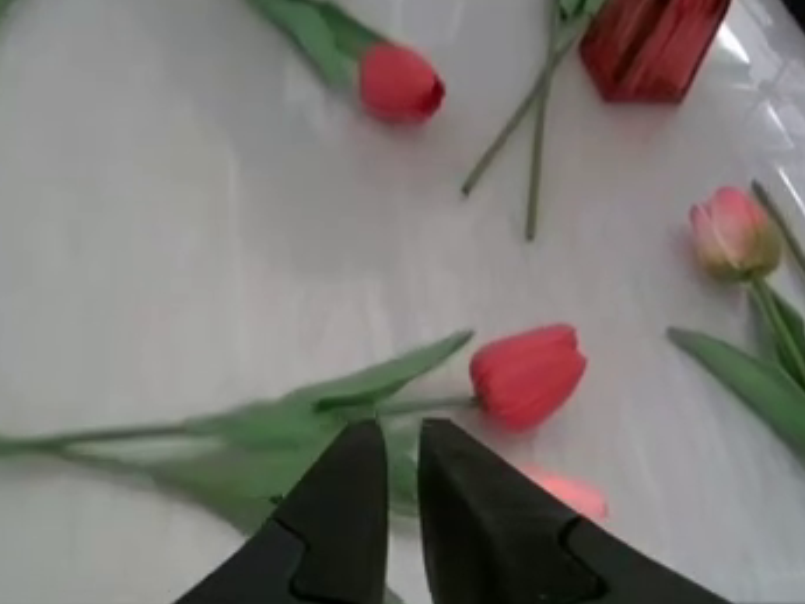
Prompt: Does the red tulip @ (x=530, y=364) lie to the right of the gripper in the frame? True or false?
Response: True.

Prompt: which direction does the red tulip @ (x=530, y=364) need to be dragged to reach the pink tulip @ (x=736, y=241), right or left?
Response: Right.

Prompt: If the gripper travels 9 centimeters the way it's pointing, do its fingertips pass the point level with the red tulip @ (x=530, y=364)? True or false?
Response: False.

